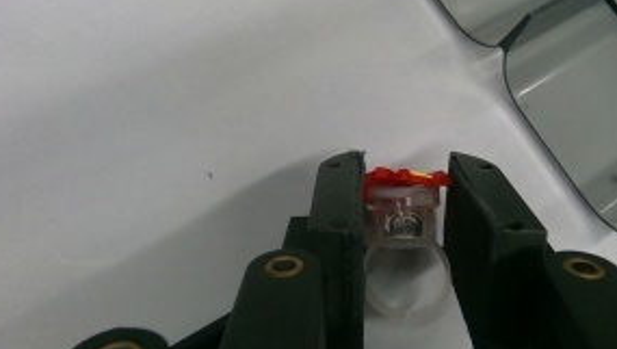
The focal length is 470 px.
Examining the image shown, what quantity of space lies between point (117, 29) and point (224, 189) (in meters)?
0.051

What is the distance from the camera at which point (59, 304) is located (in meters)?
0.110

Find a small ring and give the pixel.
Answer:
(401, 228)

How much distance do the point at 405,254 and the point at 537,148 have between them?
57mm

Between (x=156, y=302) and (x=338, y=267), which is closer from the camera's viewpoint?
(x=338, y=267)

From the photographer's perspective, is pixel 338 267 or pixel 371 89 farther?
pixel 371 89

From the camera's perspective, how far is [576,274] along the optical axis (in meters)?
0.067

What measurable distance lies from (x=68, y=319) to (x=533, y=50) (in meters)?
0.136

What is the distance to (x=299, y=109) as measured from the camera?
0.123 metres

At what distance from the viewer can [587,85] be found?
12.7cm

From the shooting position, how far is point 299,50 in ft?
0.416

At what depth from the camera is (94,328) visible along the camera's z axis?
0.109 m

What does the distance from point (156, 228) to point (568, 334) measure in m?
0.089

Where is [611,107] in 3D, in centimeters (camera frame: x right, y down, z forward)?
(8.8, -1.9, 12.6)

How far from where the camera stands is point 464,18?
0.430 ft

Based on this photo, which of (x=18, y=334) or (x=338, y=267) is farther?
(x=18, y=334)

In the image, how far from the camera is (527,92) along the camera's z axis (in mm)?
125

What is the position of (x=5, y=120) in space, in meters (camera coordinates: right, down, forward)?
(-0.071, -0.013, 0.119)
